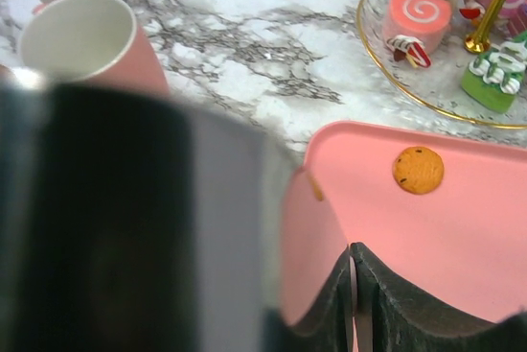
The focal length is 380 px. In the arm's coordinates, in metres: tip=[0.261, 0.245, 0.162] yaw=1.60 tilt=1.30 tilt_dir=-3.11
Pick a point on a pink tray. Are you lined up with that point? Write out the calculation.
Pink tray: at (508, 238)
Going straight down, the gripper lands at: (310, 309)
Gap right in the image ~ 0.158 m
Gap up in the image ~ 0.050 m
Image right, in the arm's axes = (cos(yaw), sin(yaw)) = (cos(1.60), sin(1.60)) = (-0.029, 1.000)
Image up, in the arm's axes = (-sin(yaw), cos(yaw)) = (-1.000, -0.029)
Move = gap right * image right + gap up * image up = 0.158 * (-0.029, 1.000) + 0.050 * (-1.000, -0.029) = (-0.055, 0.157) m
Target = tip + move = (0.261, 0.245) + (-0.055, 0.157) = (0.206, 0.402) m
Distance to move = sqrt((-0.055)**2 + 0.157**2) = 0.166 m
Lined up (within 0.02 m)? 0.166 >= 0.02, so no
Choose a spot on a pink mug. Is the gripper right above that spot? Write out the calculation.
Pink mug: at (86, 37)
Going straight down, the gripper lands at: (310, 309)
Gap right in the image ~ -0.171 m
Gap up in the image ~ 0.199 m
Image right, in the arm's axes = (cos(yaw), sin(yaw)) = (cos(1.60), sin(1.60)) = (-0.029, 1.000)
Image up, in the arm's axes = (-sin(yaw), cos(yaw)) = (-1.000, -0.029)
Move = gap right * image right + gap up * image up = -0.171 * (-0.029, 1.000) + 0.199 * (-1.000, -0.029) = (-0.194, -0.177) m
Target = tip + move = (0.261, 0.245) + (-0.194, -0.177) = (0.067, 0.068) m
Distance to move = sqrt((-0.194)**2 + (-0.177)**2) = 0.263 m
Lined up (within 0.02 m)? 0.263 >= 0.02, so no
